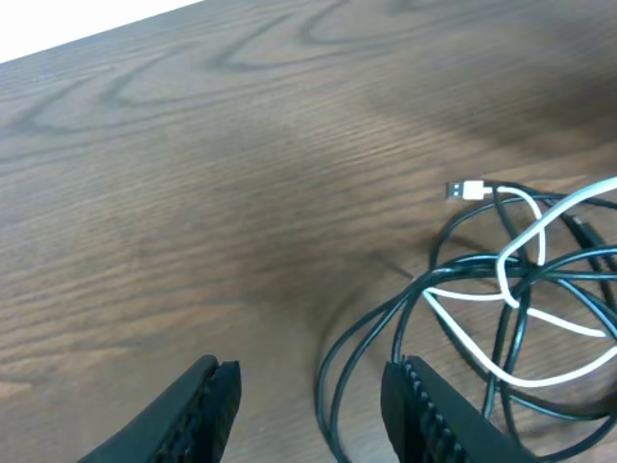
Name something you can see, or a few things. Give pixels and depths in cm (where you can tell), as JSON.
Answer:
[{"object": "silver plug", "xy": [463, 190], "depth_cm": 33.3}, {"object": "black cable", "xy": [332, 373]}, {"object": "white cable", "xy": [503, 270]}]

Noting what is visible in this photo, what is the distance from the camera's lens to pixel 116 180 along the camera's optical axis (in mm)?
364

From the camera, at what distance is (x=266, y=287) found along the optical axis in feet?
1.022

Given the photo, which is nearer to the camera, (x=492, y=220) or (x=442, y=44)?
(x=492, y=220)

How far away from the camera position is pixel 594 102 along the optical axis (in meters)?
0.361

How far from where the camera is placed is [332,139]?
1.199ft

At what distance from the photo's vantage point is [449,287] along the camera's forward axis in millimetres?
301

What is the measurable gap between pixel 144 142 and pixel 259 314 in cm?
19.7

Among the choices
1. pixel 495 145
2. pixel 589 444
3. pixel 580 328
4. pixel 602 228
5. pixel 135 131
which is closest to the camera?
pixel 589 444

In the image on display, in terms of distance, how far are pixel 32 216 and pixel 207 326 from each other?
189 millimetres

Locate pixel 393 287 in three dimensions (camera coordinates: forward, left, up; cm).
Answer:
(30.4, -6.2, -4.1)

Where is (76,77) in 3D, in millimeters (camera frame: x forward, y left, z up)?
(423, 236, 156)

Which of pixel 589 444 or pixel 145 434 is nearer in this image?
pixel 145 434

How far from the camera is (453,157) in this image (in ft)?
1.141

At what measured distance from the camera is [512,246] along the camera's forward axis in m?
0.282

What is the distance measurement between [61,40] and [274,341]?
0.402 m

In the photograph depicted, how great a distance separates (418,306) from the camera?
0.974 ft

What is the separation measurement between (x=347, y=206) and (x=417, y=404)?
0.262 m
